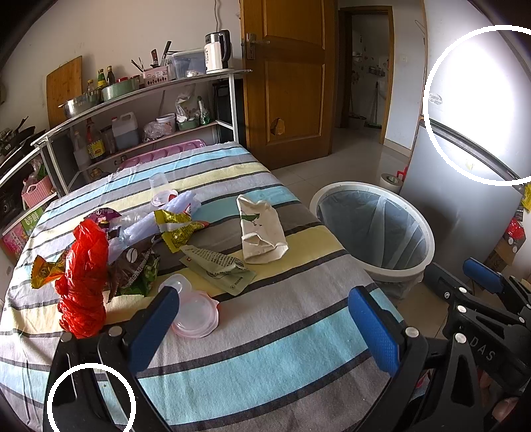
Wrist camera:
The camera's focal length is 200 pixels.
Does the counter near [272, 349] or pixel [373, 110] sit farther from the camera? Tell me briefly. Farther: pixel [373, 110]
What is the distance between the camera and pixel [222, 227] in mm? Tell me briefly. Roughly 244 mm from the viewpoint.
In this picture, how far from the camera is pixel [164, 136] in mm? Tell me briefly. Roughly 1061 mm.
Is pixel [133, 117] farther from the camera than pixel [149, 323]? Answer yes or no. yes
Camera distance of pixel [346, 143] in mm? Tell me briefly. That's 2006 mm.
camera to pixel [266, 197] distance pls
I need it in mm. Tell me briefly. Pixel [266, 197] sits about 288 mm away.
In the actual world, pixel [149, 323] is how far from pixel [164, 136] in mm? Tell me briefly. Approximately 1288 mm.
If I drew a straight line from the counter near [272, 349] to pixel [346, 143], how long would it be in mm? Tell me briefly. I'd say 2335 mm.
